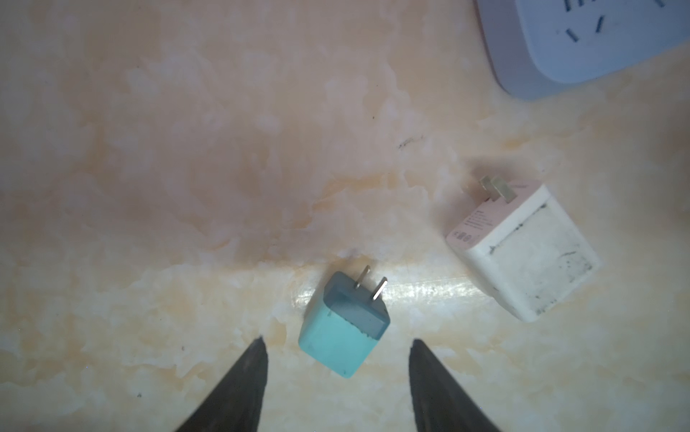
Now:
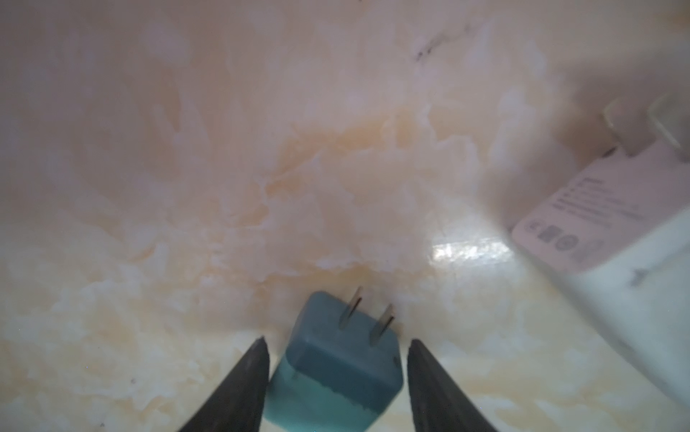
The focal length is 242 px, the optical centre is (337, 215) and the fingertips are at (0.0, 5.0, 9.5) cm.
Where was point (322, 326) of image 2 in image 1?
[344, 286]
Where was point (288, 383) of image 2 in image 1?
[324, 320]
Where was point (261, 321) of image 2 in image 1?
[295, 295]
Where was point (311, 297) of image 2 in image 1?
[334, 275]
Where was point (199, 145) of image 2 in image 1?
[275, 178]
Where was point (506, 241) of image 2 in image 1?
[444, 243]
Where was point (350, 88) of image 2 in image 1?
[365, 157]
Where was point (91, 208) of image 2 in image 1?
[190, 211]
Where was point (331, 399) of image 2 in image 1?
[348, 330]
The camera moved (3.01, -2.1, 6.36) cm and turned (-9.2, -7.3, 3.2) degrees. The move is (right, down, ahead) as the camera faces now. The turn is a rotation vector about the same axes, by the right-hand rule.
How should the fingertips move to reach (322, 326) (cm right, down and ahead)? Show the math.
Match in image 1: (344, 286)
Lens distortion: small
Corrected for the turn = (344, 286) rotated by (9.2, 7.3, -3.2) degrees = (377, 245)
Disparity in y = 245 − 326 = -81 px
Pixels from centre = 245 − 215 = 30 px
Depth = (focal length × move down − pixels from centre × move ahead) / disparity = (242 × (-2.1) − 30 × 6.36) / (-81) = (-508.2 − 190.8) / (-81) = -699 / (-81) = 8.6 cm
Right of the camera ≈ -0.5 cm
Down from the camera ≈ 3.7 cm
Offset = (right, down, depth) − fingertips = (-0.5, 3.7, 8.6) − (0.0, 5.0, 9.5) = (-0.5, -1.3, -0.9) cm
Between the fingers? maybe
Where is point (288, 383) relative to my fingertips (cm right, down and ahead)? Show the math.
Match in image 1: (324, 320)
Lens distortion: small
Corrected for the turn = (324, 320) rotated by (9.2, 7.3, -3.2) degrees = (359, 276)
Disparity in y = 276 − 383 = -107 px
Pixels from centre = 276 − 215 = 61 px
Depth = (focal length × move down − pixels from centre × move ahead) / disparity = (242 × (-2.1) − 61 × 6.36) / (-107) = (-508.2 − 387.96) / (-107) = -896.16 / (-107) = 8.4 cm
Right of the camera ≈ -1.7 cm
Down from the camera ≈ 5.5 cm
Offset = (right, down, depth) − fingertips = (-1.7, 5.5, 8.4) − (0.0, 5.0, 9.5) = (-1.7, 0.5, -1.1) cm
Between the fingers? yes
